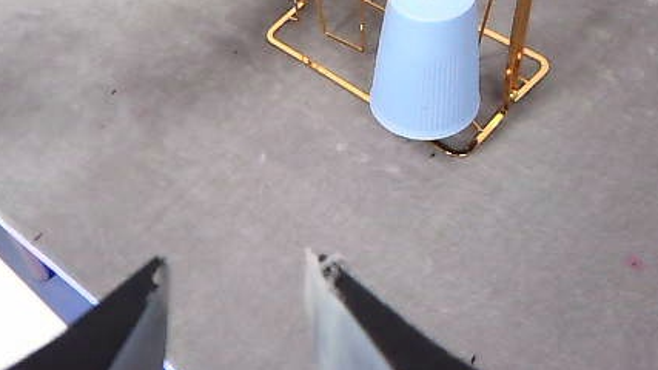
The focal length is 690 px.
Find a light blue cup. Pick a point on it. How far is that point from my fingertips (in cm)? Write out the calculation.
Where the fingertips would meet: at (255, 306), depth ≈ 12.3 cm
Light blue cup: at (427, 65), depth ≈ 46.3 cm
Ahead = object depth − fingertip depth = 46.3 − 12.3 = 34.0 cm
Right of the fingertips ≈ 11.7 cm
Down from the fingertips ≈ -7.9 cm
Distance = √(ahead² + right² + down²) = √(34.0² + 11.7² + (-7.9)²) = 36.8 cm
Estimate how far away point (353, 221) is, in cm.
53.3
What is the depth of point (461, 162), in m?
0.55
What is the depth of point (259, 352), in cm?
48.5
